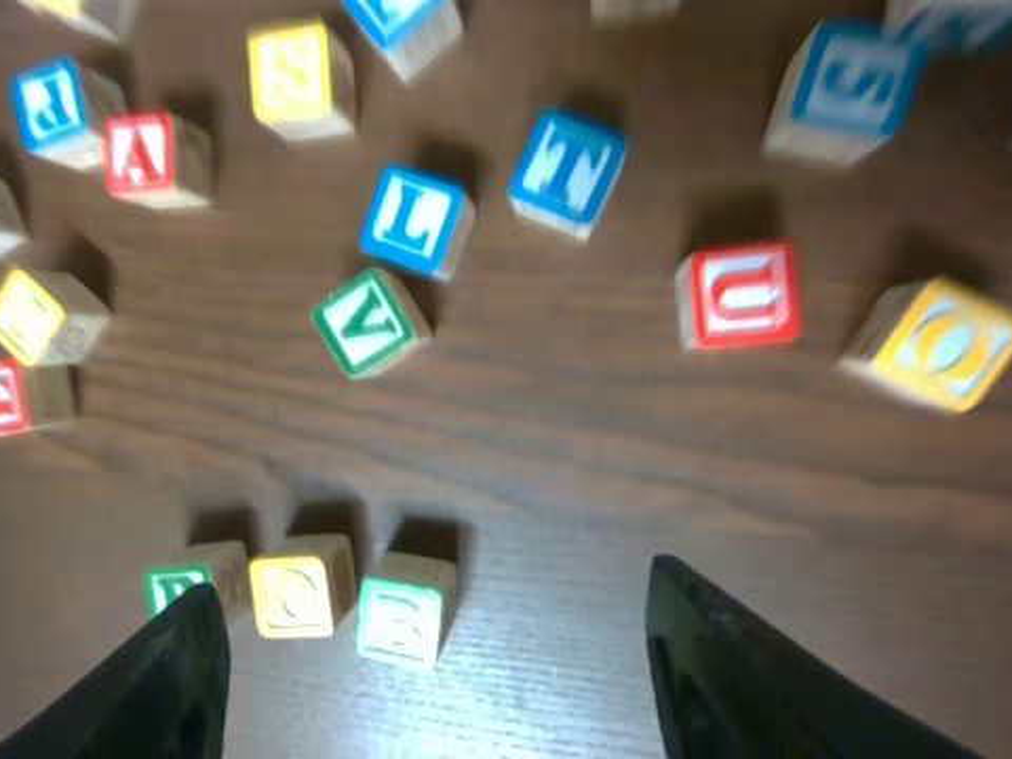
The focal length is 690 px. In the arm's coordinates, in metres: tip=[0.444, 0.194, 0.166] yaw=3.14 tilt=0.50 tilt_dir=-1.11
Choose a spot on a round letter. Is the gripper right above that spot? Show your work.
Round letter: pixel (939, 342)
Spot straight below the gripper: (522, 473)
Error right in the picture ~ 0.125 m
Error up in the picture ~ 0.047 m
Picture right, in the arm's axes = (cos(yaw), sin(yaw)) = (cos(3.14), sin(3.14)) = (-1.000, 0.002)
Picture up, in the arm's axes = (-sin(yaw), cos(yaw)) = (-0.002, -1.000)
Move = error right * picture right + error up * picture up = 0.125 * (-1.000, 0.002) + 0.047 * (-0.002, -1.000) = (-0.125, -0.047) m
Target = tip + move = (0.444, 0.194) + (-0.125, -0.047) = (0.319, 0.147) m
Distance to move = sqrt((-0.125)**2 + (-0.047)**2) = 0.134 m
Lined up (within 0.02 m)? 0.134 >= 0.02, so no
